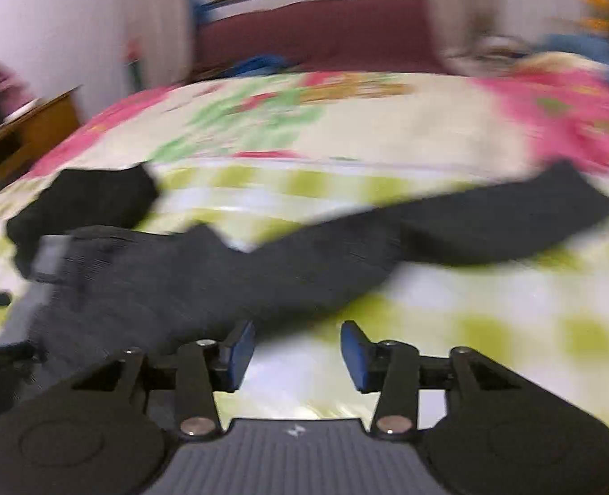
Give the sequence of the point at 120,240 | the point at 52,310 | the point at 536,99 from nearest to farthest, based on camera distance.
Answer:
the point at 52,310
the point at 120,240
the point at 536,99

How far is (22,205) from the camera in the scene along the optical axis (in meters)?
0.553

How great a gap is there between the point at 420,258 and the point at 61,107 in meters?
1.772

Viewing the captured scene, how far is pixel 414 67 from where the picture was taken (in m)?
1.643

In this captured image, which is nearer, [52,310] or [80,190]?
[52,310]

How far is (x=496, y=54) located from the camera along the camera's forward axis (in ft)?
4.518

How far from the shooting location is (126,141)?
77.0cm

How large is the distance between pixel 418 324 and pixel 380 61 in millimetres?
1857

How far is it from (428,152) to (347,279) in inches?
12.29

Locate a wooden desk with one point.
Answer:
(9, 140)

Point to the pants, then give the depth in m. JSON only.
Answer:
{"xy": [255, 261], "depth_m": 0.302}

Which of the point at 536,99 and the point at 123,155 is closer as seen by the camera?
the point at 536,99

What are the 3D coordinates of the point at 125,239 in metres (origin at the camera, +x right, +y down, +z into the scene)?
(-0.220, -0.010, 0.373)

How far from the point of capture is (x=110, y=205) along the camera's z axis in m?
0.441

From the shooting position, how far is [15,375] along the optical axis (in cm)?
20.4

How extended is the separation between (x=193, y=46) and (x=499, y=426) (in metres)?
2.566

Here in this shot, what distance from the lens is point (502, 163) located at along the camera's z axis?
45.3 cm

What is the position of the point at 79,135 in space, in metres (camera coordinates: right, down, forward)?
(-0.816, -0.413, 0.980)

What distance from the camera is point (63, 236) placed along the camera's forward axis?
38.1cm
